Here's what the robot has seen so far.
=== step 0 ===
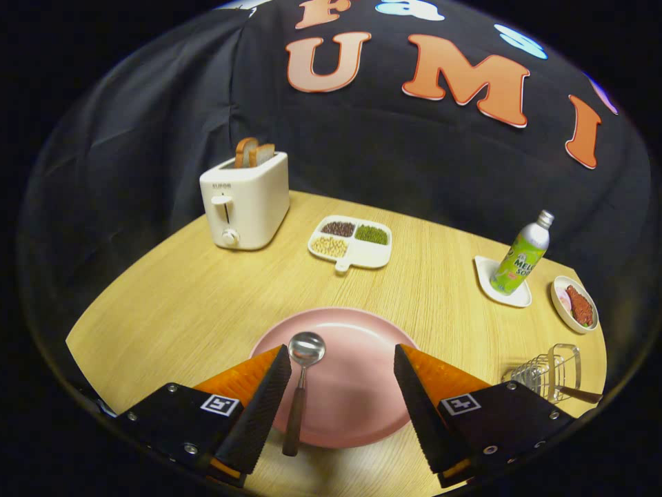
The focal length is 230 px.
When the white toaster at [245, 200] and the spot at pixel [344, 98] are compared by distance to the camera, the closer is the white toaster at [245, 200].
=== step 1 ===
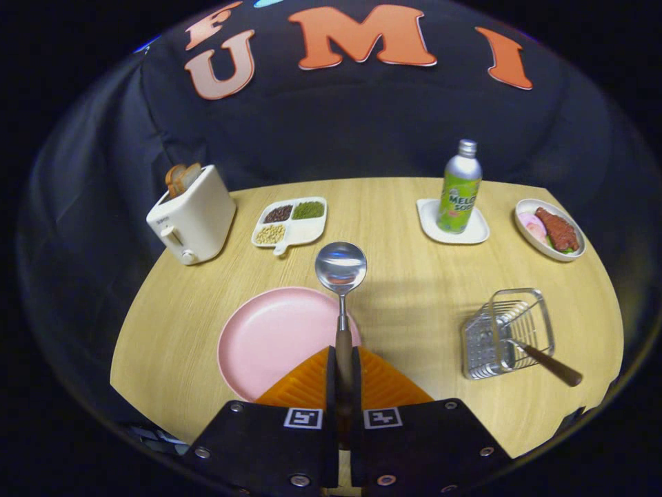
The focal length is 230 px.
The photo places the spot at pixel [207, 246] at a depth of 44 cm.
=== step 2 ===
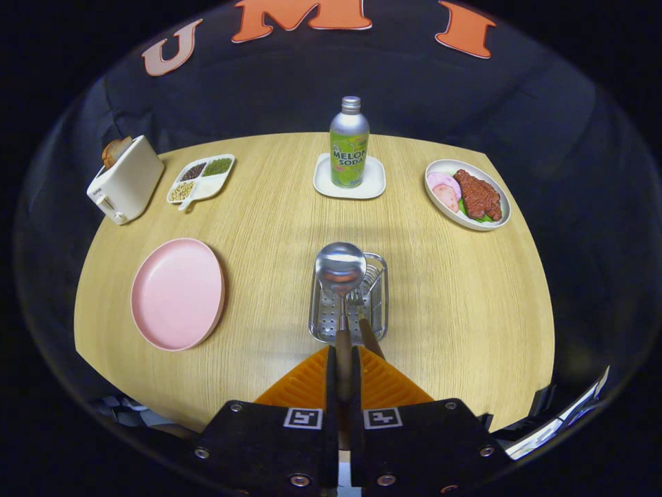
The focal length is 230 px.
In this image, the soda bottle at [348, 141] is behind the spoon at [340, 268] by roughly 13 cm.
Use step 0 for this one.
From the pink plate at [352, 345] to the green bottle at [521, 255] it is 34 cm.
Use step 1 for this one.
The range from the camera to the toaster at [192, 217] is 39 cm.
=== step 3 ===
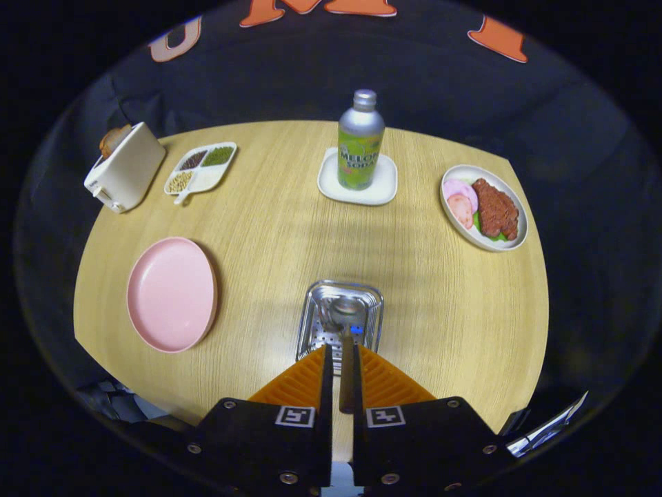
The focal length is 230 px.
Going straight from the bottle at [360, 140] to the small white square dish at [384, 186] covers 14 cm.
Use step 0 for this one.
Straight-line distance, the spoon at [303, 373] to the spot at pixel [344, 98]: 79 cm.
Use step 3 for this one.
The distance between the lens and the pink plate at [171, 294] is 31 cm.
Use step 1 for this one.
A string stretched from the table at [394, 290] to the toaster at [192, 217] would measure 41 cm.
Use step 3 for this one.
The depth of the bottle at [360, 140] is 27 cm.
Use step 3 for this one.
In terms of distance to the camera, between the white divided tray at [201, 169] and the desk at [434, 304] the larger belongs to the white divided tray.
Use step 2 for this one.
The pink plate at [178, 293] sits 32 cm from the camera.
